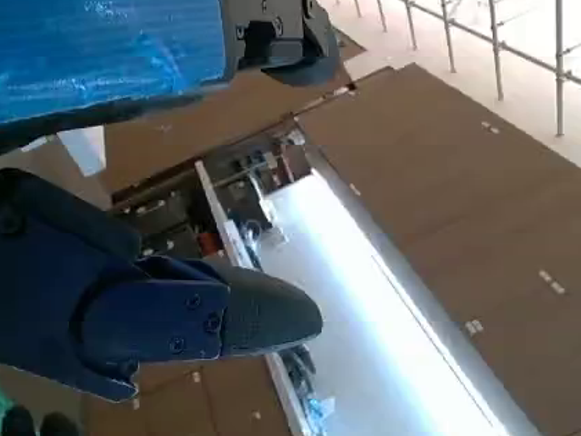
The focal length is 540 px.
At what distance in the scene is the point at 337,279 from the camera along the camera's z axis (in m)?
2.81

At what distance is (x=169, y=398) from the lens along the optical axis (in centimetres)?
211.0

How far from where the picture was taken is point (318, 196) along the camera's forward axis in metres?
3.33

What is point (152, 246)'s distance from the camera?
3029mm

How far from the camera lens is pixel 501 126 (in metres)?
3.08

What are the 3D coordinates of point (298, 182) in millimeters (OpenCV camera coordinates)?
(47, -226, 3471)

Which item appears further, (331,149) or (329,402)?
(331,149)

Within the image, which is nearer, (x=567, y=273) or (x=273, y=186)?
(x=567, y=273)

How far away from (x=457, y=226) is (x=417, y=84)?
1.31 metres

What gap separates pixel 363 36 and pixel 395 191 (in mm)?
2043

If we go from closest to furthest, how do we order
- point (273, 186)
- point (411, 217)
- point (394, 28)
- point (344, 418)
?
point (344, 418), point (411, 217), point (273, 186), point (394, 28)

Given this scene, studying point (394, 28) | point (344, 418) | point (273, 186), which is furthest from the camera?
point (394, 28)

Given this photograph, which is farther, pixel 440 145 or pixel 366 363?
pixel 440 145

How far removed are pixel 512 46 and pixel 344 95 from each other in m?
1.11

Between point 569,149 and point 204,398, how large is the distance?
7.816 ft

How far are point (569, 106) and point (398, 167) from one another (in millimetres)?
1122

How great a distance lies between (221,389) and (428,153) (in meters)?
1.75

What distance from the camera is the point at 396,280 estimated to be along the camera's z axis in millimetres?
2652

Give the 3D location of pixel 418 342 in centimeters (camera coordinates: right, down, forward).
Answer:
(54.9, 53.8, 243.1)

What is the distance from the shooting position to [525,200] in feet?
8.68

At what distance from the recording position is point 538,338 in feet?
7.02

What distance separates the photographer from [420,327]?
249.1cm

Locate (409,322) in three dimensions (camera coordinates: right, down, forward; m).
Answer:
(0.527, 0.466, 2.519)
